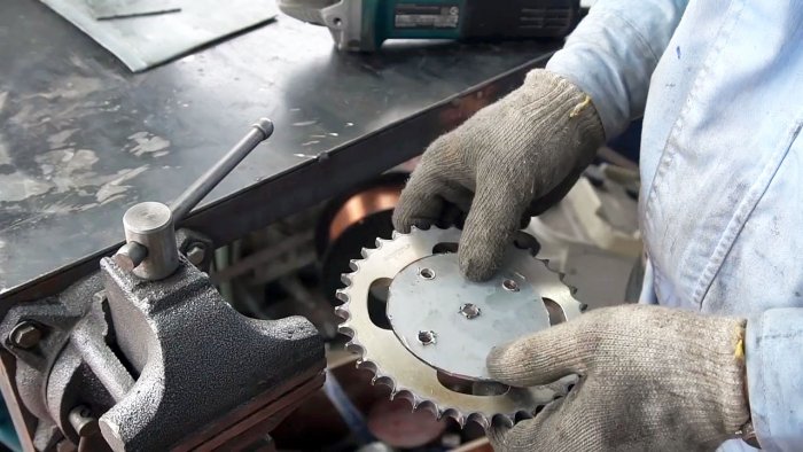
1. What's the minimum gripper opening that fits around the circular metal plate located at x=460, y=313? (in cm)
12.4 centimeters
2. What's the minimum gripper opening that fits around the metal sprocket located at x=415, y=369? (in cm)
17.9 centimeters
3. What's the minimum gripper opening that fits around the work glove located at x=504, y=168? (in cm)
9.6 centimeters
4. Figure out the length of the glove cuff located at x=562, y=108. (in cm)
8.3 centimeters
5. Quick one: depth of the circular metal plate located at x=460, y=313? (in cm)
91.3 centimeters
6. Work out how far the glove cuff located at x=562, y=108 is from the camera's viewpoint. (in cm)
98.0 centimeters
